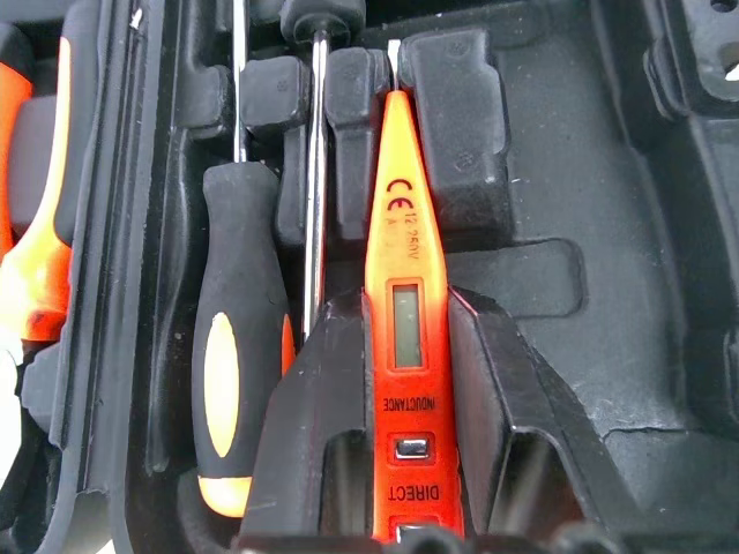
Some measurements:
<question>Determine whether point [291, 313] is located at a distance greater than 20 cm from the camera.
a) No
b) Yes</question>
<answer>a</answer>
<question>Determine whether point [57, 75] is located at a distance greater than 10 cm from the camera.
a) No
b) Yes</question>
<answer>b</answer>
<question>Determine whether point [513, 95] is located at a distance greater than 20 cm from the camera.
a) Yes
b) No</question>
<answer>b</answer>
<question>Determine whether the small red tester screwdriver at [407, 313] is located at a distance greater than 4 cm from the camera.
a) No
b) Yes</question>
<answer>b</answer>
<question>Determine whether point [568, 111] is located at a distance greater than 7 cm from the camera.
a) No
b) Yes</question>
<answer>b</answer>
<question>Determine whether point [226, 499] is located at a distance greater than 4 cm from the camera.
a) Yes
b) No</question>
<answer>a</answer>
